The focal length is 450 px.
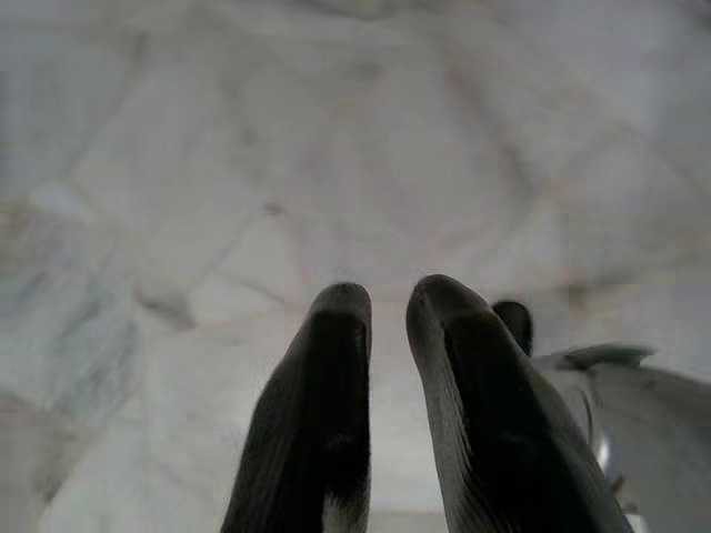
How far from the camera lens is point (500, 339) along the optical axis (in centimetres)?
7.1

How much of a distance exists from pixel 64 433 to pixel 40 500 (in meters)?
0.13

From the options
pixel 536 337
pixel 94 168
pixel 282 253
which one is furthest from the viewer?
pixel 94 168

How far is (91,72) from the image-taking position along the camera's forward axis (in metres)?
0.81

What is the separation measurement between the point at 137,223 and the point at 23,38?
42.1 centimetres

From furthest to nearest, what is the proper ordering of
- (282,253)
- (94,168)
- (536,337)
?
(94,168)
(282,253)
(536,337)

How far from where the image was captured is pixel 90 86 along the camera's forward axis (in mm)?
810

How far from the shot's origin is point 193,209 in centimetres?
76.9

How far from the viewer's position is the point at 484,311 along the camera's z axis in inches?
3.13

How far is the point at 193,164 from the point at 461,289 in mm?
772

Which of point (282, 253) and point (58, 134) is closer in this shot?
point (282, 253)

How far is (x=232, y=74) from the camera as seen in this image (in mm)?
775

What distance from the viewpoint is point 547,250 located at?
631mm

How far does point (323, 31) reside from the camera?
2.526 feet

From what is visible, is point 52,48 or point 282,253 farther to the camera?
point 52,48

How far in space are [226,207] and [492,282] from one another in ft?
1.46

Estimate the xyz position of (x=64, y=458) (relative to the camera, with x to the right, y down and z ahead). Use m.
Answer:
(-0.521, 0.342, 0.798)

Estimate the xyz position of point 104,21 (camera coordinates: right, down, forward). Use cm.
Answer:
(-45.6, -43.9, 80.8)

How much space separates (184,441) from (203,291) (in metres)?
0.25

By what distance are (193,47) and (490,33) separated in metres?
0.51

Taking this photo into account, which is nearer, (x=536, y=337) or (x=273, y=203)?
(x=536, y=337)

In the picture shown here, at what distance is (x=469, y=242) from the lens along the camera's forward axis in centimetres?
65.2

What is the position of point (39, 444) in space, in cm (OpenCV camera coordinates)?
(-57.6, 32.4, 81.2)
